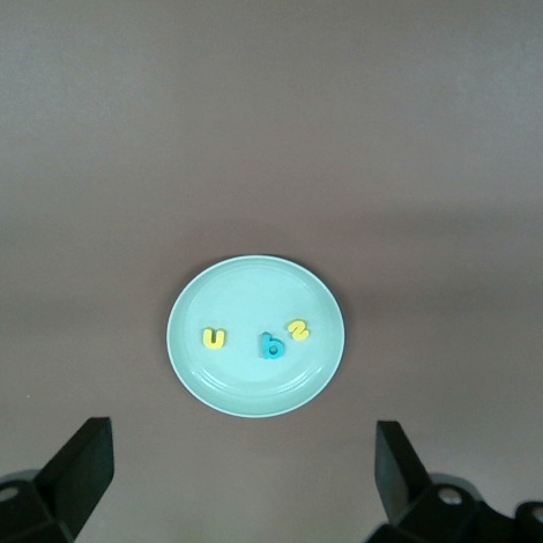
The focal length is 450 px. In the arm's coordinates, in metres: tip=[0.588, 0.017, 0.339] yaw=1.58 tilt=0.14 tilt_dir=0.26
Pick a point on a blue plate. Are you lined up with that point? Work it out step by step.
Blue plate: pixel (255, 326)
Spot straight below the gripper: (253, 243)
Error right in the picture ≈ 0.001 m
Error up in the picture ≈ -0.097 m
Picture right, in the arm's axes = (cos(yaw), sin(yaw)) = (cos(1.58), sin(1.58)) = (-0.009, 1.000)
Picture up, in the arm's axes = (-sin(yaw), cos(yaw)) = (-1.000, -0.009)
Move = error right × picture right + error up × picture up = 0.001 × (-0.009, 1.000) + (-0.097) × (-1.000, -0.009) = (0.097, 0.002) m
New position = tip + move = (0.588, 0.017) + (0.097, 0.002) = (0.685, 0.019) m
Distance to move = √(0.097² + 0.002²) = 0.097 m
Lined up (within 0.02 m)? 0.097 ≥ 0.02, so no
